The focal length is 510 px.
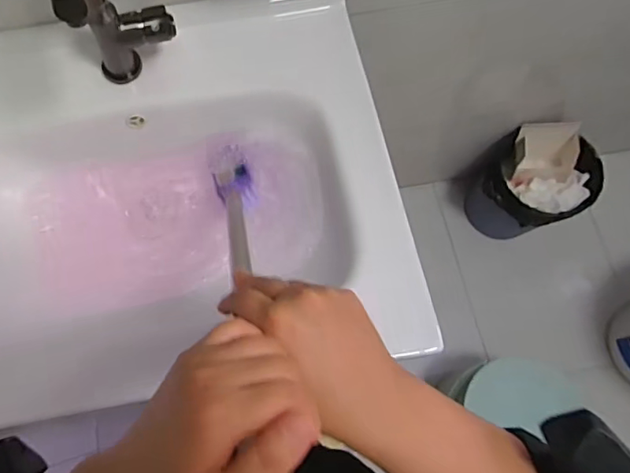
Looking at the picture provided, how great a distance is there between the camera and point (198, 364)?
0.261m

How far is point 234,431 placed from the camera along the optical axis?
9.25 inches

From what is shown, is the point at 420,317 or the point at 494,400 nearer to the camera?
the point at 420,317

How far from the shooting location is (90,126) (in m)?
0.669

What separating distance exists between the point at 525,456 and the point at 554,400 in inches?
38.21

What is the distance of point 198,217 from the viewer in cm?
71.7

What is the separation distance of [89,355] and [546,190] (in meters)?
1.176

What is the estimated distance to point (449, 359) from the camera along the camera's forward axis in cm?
139.4

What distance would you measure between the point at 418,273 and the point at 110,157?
43.7 centimetres

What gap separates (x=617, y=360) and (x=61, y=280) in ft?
4.894

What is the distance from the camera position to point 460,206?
171.1 cm

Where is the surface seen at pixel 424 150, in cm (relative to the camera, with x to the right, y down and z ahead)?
(31.7, -26.0, 162.2)

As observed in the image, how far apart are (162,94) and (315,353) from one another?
19.87 inches

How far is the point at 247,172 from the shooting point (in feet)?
2.235

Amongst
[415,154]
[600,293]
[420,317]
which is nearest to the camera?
[420,317]

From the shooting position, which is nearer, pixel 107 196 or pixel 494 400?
pixel 107 196

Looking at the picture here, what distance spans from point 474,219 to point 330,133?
1.118 meters

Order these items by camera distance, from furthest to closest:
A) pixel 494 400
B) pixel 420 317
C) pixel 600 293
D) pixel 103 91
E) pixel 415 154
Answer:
pixel 600 293
pixel 415 154
pixel 494 400
pixel 103 91
pixel 420 317

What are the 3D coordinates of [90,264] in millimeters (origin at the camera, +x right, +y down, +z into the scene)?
(-321, 40, 693)

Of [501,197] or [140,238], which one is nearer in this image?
[140,238]

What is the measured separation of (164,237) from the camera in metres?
0.715

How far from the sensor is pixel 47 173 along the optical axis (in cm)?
66.0

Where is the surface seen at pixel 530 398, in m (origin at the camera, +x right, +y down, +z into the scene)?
(0.451, 0.347, 1.229)
